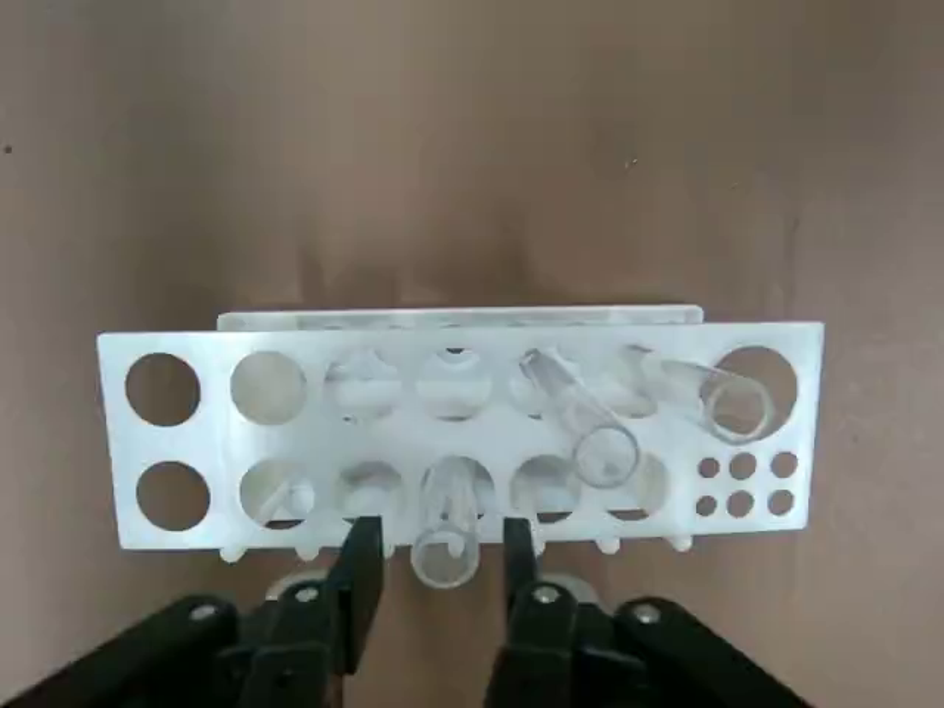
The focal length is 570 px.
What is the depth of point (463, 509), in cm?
16.0
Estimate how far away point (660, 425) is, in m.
0.178
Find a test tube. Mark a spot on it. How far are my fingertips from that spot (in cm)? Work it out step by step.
Where the fingertips would meet: pixel (444, 547), depth ~ 15.6 cm
Test tube: pixel (444, 553), depth ~ 14.1 cm
Ahead = object depth - fingertip depth = 14.1 - 15.6 = -1.5 cm
Right of the fingertips ~ 0.1 cm
Down from the fingertips ~ -0.3 cm
Straight-line distance = sqrt(ahead**2 + right**2 + down**2) = sqrt((-1.5)**2 + 0.1**2 + (-0.3)**2) = 1.5 cm
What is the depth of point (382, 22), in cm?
24.3
